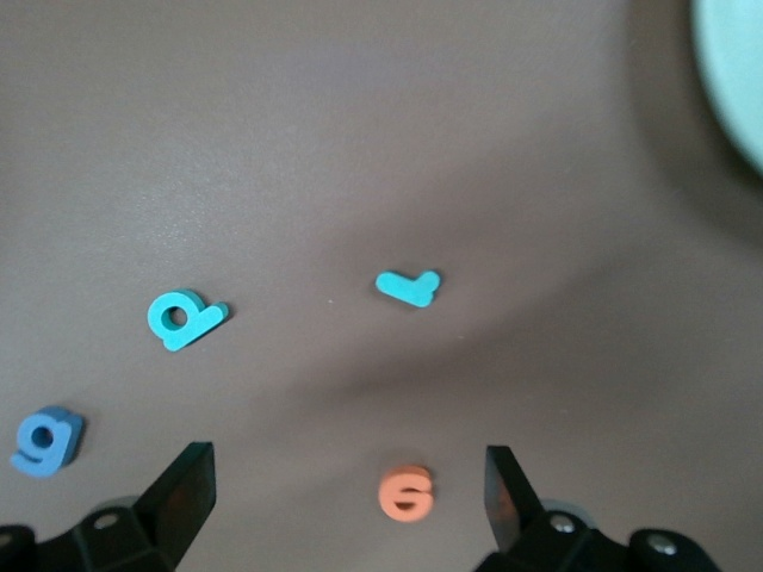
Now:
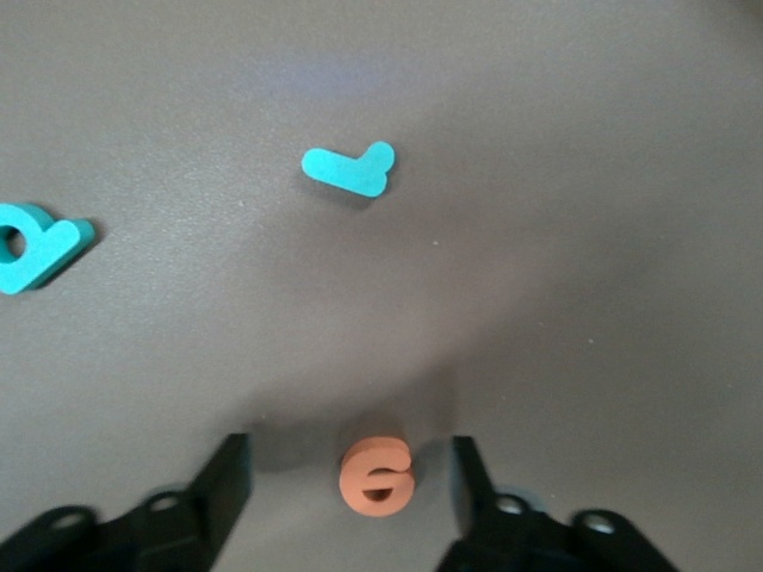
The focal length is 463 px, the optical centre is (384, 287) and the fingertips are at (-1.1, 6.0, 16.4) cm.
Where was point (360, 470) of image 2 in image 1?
[393, 488]
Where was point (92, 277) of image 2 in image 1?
[224, 341]
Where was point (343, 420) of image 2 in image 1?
[384, 451]
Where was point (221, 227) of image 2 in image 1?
[314, 316]
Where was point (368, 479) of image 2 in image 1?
[400, 495]
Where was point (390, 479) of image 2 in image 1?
[415, 496]
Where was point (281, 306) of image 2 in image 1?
[349, 372]
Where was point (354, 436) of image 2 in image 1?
[391, 464]
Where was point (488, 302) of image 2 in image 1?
[493, 378]
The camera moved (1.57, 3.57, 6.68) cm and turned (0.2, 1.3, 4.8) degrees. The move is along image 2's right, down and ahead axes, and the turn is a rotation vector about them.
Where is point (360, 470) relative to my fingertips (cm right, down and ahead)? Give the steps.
In image 1: (393, 488)
Lens distortion: small
Without the rotation = (393, 488) rotated by (-0.2, -1.3, -4.8) degrees = (399, 489)
Shift in x = 399 - 360 = 39 px
Pixels from centre = 399 - 384 = 15 px
Depth = (focal length * move right - pixels from centre * move ahead) / shift = (463 * 1.57 - 15 * 6.68) / 39 = (726.91 - 100.2) / 39 = 626.71 / 39 = 16.1 cm
Right of the camera = (x - centre x) * depth / focal length = (360 - 384) * 16.1 / 463 = -0.8 cm
Down from the camera = (y - centre y) * depth / focal length = (470 - 287) * 16.1 / 463 = 6.4 cm
From the fingertips = (right, down, depth) - fingertips = (-0.8, 6.4, 16.1) - (-1.1, 6.0, 16.4) = (0.3, 0.4, -0.3) cm
Between the fingers? yes
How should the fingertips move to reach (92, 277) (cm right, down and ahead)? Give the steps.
In image 1: (224, 341)
Lens distortion: small
Without the rotation = (224, 341) rotated by (-0.2, -1.3, -4.8) degrees = (217, 357)
Shift in x = 217 - 92 = 125 px
Pixels from centre = 217 - 384 = -167 px
Depth = (focal length * move right - pixels from centre * move ahead) / shift = (463 * 1.57 - (-167) * 6.68) / 125 = (726.91 - (-1115.56)) / 125 = 1842.47 / 125 = 14.7 cm
Right of the camera: about -9.4 cm
Down from the camera: about -0.4 cm
From the fingertips = (right, down, depth) - fingertips = (-9.4, -0.4, 14.7) - (-1.1, 6.0, 16.4) = (-8.3, -6.4, -1.7) cm
Between the fingers? no
